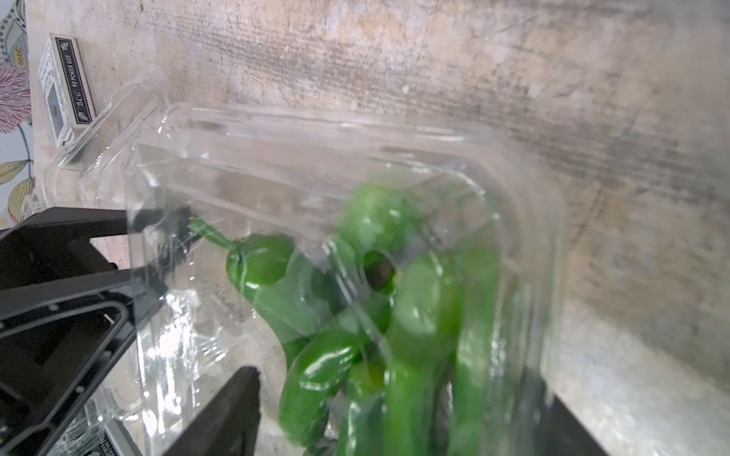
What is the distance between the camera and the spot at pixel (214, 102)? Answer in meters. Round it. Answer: 0.21 meters
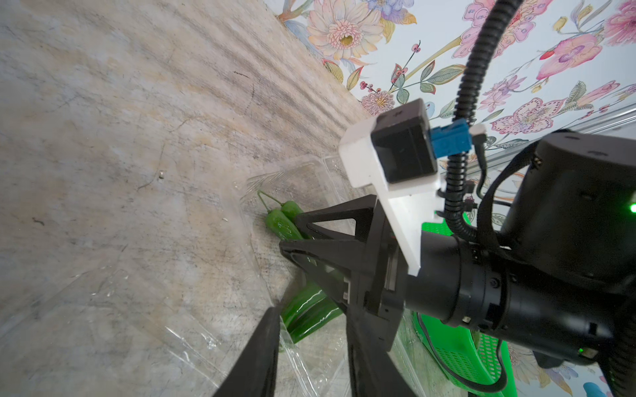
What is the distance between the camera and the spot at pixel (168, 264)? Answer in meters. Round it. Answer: 0.17 meters
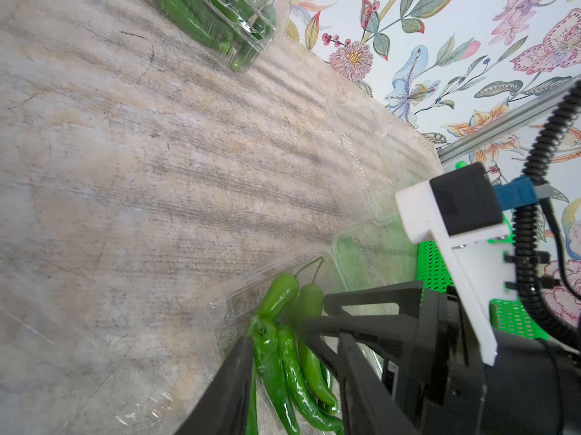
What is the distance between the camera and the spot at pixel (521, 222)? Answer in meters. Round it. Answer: 0.12 meters
